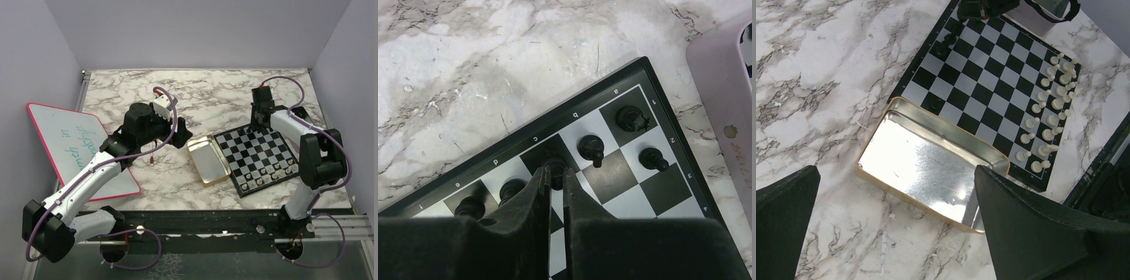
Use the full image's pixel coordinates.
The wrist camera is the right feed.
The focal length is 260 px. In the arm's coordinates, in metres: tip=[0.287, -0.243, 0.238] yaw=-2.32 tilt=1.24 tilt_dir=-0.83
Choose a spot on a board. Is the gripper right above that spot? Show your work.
Board: at (988, 69)
Going straight down, the gripper lands at: (865, 209)
Error right in the image ≈ 0.197 m
Error up in the image ≈ 0.234 m
Image right, in the arm's axes = (cos(yaw), sin(yaw)) = (cos(-2.32), sin(-2.32)) = (-0.681, -0.732)
Image up, in the arm's axes = (-sin(yaw), cos(yaw)) = (0.732, -0.681)
Move = error right × image right + error up × image up = 0.197 × (-0.681, -0.732) + 0.234 × (0.732, -0.681) = (0.037, -0.304) m
Target = tip + move = (0.287, -0.243) + (0.037, -0.304) = (0.324, -0.547) m
Distance to move = √(0.037² + (-0.304)²) = 0.306 m
Lined up (within 0.02 m)? 0.306 ≥ 0.02, so no
